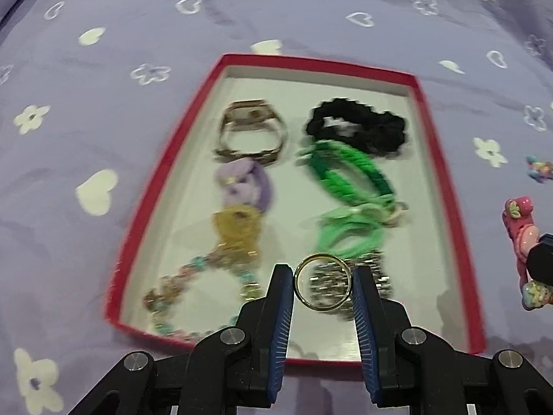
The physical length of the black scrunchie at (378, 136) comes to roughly 8.3 cm.
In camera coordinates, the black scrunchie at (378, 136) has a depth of 26.4 cm.
